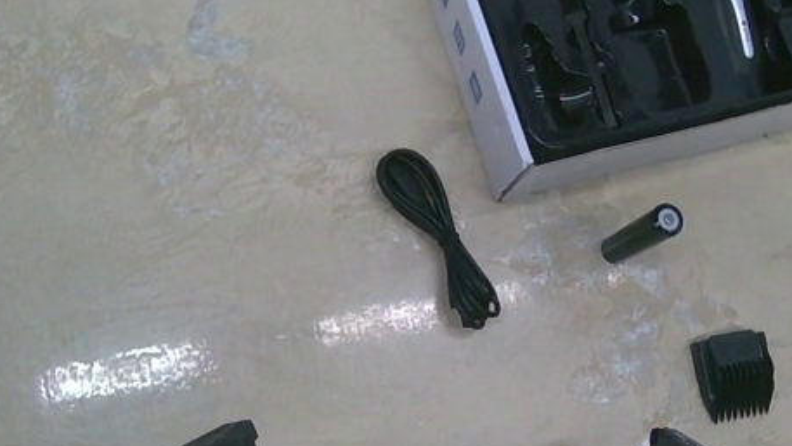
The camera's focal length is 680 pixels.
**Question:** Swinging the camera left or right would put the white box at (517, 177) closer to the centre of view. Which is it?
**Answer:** right

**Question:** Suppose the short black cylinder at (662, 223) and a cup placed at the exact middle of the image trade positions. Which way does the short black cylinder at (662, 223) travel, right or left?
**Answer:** left

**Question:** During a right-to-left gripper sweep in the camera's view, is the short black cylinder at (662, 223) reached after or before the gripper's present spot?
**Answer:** before

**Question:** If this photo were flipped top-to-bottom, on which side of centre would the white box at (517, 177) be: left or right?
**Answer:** right

